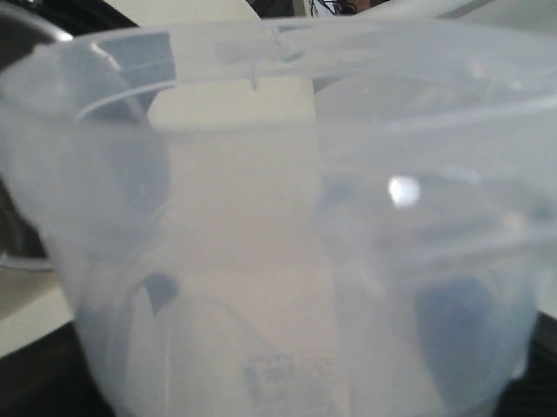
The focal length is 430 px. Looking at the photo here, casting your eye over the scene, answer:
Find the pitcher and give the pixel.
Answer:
[278, 218]

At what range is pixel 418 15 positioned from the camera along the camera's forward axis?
569 mm
